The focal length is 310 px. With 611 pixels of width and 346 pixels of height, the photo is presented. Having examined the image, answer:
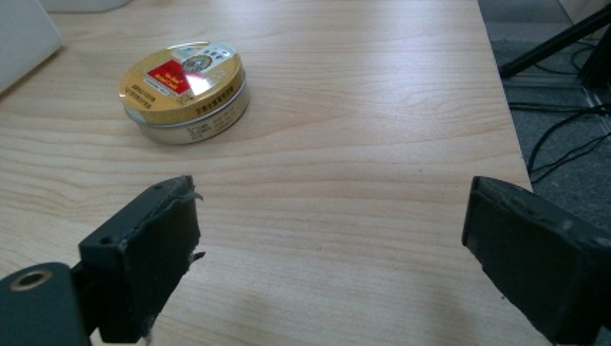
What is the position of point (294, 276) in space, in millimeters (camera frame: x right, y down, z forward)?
(-4, 39, 119)

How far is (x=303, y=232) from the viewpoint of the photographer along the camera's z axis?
0.429 feet

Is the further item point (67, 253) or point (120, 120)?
point (120, 120)

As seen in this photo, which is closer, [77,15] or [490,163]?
[490,163]

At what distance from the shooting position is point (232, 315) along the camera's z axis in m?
0.113

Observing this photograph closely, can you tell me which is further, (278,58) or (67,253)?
(278,58)

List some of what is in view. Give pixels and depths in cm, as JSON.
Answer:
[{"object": "small round tin", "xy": [185, 92], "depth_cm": 16.2}]

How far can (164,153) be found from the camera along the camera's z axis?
0.171 metres

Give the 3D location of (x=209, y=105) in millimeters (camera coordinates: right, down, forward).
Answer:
(-49, -35, 161)

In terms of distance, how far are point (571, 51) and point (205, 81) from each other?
159.7 cm

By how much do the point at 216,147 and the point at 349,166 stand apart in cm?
7.2

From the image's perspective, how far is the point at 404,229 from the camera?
12.7 centimetres

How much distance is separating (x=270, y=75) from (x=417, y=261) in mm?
149

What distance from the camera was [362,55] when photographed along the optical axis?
213mm

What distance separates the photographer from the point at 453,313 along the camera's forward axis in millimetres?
105

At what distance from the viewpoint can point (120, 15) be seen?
0.306 metres

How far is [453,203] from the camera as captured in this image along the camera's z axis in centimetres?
13.2

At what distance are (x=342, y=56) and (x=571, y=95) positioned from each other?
4.131 ft
